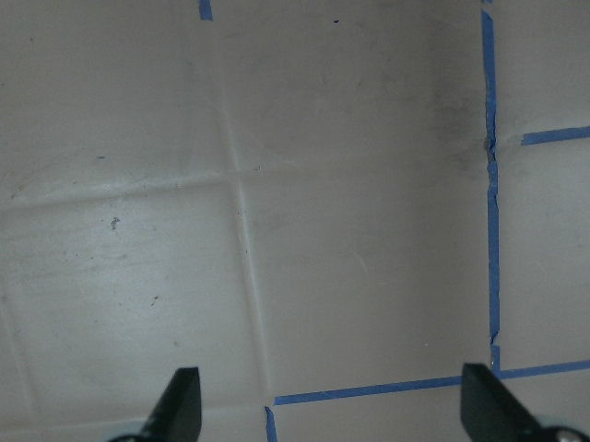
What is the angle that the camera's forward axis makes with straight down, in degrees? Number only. 13
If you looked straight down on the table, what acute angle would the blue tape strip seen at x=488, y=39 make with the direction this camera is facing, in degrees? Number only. 9
